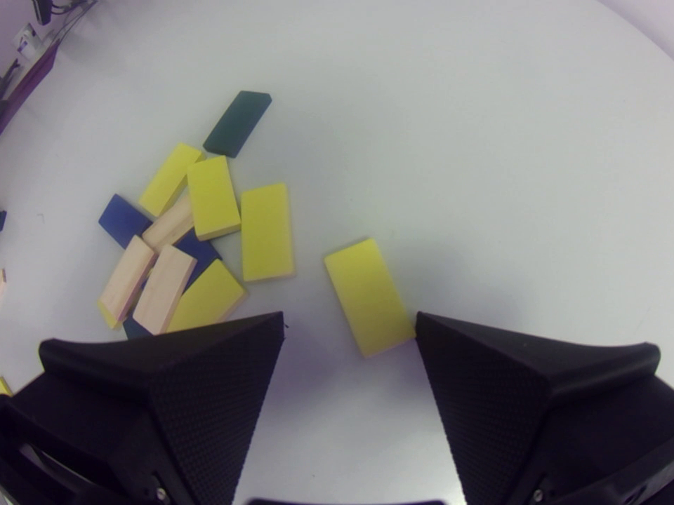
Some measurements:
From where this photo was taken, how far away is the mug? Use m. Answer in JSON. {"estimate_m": null}
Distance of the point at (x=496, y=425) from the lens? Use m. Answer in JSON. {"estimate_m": 0.063}
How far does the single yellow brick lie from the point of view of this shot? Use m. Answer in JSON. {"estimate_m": 0.119}
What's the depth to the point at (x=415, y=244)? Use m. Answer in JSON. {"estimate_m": 0.126}
